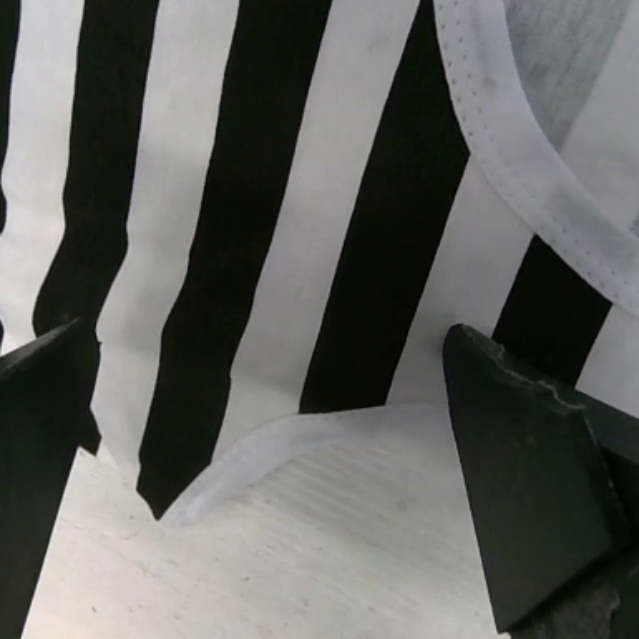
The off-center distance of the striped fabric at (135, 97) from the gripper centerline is 3 cm to the left.
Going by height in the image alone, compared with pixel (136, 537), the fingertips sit higher.
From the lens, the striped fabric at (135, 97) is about 16 cm away.
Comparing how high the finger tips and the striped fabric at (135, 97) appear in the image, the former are lower.
